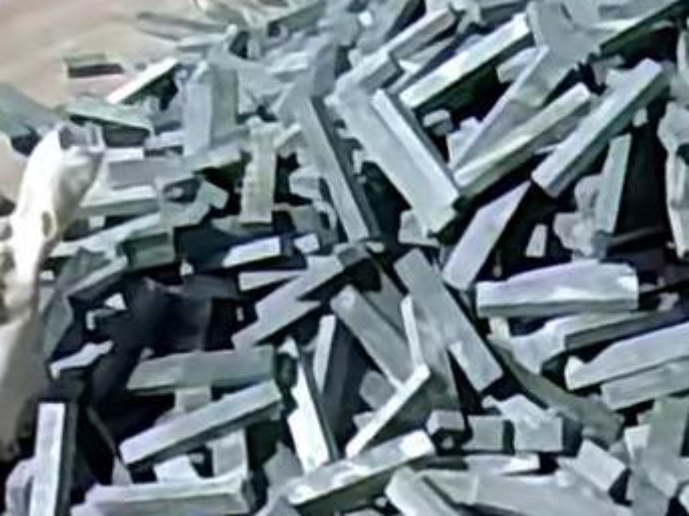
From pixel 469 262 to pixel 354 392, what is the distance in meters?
0.071

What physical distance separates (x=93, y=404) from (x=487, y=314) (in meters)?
0.162

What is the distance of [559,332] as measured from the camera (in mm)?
533

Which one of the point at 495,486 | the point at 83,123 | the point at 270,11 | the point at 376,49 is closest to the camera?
the point at 495,486

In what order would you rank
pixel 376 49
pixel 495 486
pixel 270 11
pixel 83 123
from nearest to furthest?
pixel 495 486, pixel 376 49, pixel 83 123, pixel 270 11

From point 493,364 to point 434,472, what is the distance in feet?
0.162

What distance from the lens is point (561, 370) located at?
1.779 ft

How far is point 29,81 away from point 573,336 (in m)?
0.380

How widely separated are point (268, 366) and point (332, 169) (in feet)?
0.282

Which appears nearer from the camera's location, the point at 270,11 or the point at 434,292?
the point at 434,292

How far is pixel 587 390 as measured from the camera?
0.538 m

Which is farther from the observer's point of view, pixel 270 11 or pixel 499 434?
pixel 270 11

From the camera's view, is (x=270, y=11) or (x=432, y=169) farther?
(x=270, y=11)

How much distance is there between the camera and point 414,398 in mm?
531

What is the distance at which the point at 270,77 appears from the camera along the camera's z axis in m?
0.726

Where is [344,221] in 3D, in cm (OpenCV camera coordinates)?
(0.0, -1.5, 58.2)

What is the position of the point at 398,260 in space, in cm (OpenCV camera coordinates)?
(2.2, 0.1, 56.5)

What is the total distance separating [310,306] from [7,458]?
0.131 meters

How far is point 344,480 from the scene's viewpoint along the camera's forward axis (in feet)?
1.692

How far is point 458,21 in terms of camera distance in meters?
0.614

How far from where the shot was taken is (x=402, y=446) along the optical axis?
0.528 metres

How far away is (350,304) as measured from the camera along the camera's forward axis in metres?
0.568

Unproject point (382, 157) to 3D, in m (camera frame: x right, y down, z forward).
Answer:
(0.015, -0.040, 0.565)
